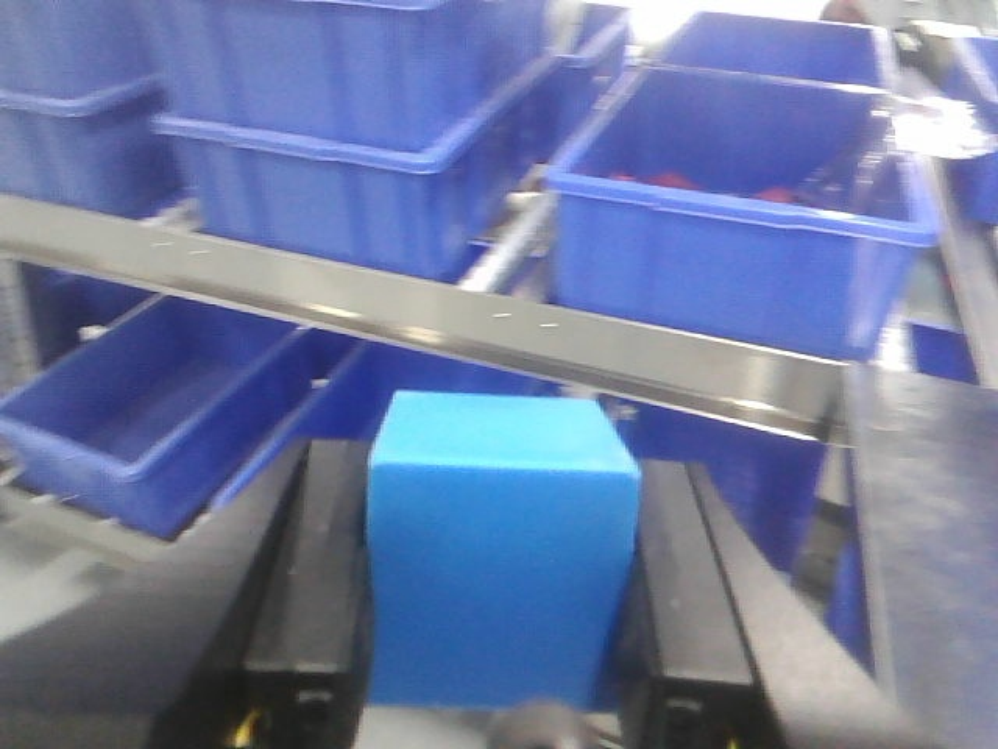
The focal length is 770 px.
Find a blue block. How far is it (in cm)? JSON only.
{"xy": [502, 553], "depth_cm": 9.9}
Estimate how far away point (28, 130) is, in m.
0.898
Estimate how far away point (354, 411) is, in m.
1.325
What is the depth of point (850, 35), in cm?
130.0
